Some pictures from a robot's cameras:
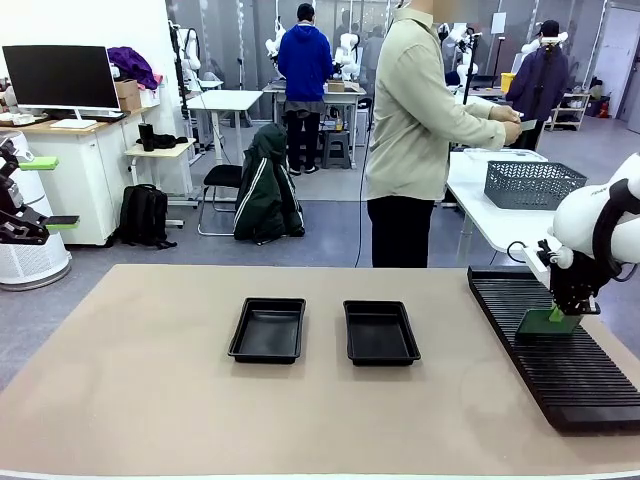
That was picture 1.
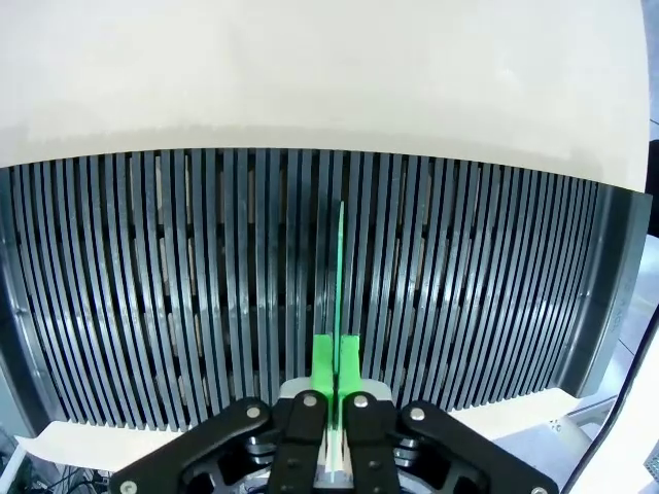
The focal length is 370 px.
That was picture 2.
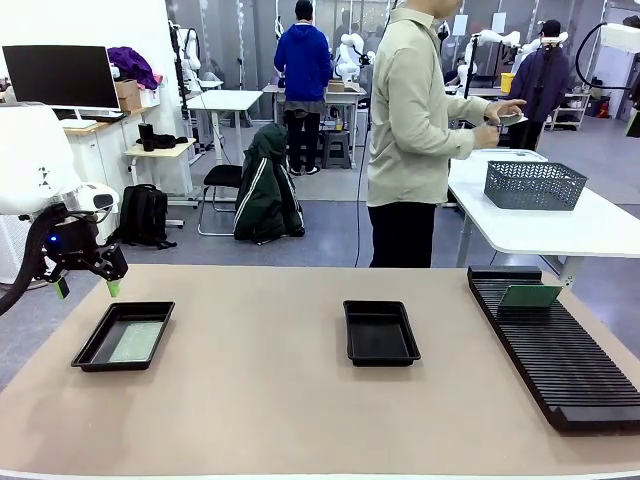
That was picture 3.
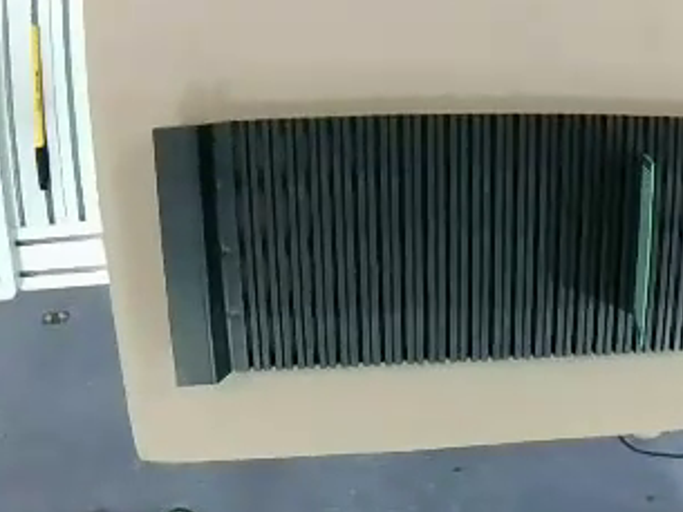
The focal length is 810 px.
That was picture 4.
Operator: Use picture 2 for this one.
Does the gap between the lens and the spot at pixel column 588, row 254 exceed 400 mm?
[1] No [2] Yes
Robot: [1] No
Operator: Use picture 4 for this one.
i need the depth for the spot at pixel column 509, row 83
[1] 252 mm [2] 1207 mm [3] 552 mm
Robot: [3] 552 mm
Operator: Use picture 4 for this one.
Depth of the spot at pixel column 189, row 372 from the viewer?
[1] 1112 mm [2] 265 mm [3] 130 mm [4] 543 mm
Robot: [4] 543 mm
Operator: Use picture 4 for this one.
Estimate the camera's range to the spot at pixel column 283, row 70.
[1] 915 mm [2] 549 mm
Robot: [2] 549 mm
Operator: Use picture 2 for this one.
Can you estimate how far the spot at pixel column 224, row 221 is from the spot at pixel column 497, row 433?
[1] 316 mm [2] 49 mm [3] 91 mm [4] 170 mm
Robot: [1] 316 mm
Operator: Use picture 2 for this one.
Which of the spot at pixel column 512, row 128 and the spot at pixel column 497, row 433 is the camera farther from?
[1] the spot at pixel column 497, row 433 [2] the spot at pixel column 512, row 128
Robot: [1] the spot at pixel column 497, row 433
